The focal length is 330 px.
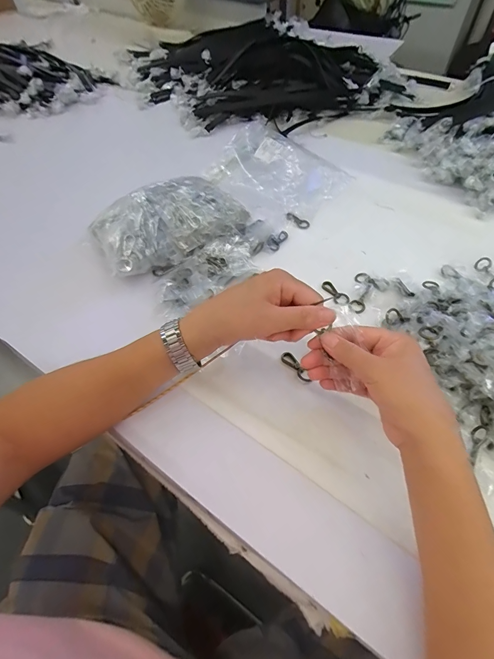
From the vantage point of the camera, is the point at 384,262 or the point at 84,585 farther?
the point at 384,262

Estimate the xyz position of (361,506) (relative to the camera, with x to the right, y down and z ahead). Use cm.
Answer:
(11.6, 17.8, 33.0)

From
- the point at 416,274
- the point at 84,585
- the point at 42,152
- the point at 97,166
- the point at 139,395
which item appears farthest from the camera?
the point at 97,166

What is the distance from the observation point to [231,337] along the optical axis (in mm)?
349

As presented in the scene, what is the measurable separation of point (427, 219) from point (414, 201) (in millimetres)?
60

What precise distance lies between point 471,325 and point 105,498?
0.533 m

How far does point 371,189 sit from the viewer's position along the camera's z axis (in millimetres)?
644

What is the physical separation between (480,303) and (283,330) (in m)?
0.258

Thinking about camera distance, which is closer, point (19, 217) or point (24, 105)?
point (24, 105)

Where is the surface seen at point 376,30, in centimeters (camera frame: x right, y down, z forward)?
(49.9, -115.3, 126.6)

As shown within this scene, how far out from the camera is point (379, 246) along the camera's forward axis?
1.815 feet

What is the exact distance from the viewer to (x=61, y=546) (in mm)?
434

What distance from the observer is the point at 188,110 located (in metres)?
0.829

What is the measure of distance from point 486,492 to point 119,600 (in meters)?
0.443

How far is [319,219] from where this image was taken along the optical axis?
0.596 metres

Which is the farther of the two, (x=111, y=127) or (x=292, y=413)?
(x=111, y=127)

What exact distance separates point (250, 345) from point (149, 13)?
1.240 metres

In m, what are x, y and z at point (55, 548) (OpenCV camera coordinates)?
(-0.252, 0.288, 0.432)

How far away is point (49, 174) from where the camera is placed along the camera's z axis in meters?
1.071

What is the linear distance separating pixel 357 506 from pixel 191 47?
50.80 inches

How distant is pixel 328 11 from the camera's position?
1.269 meters

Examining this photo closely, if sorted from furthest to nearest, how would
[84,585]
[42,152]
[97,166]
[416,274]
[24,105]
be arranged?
[97,166]
[42,152]
[24,105]
[416,274]
[84,585]

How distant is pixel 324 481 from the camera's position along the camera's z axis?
35.3cm
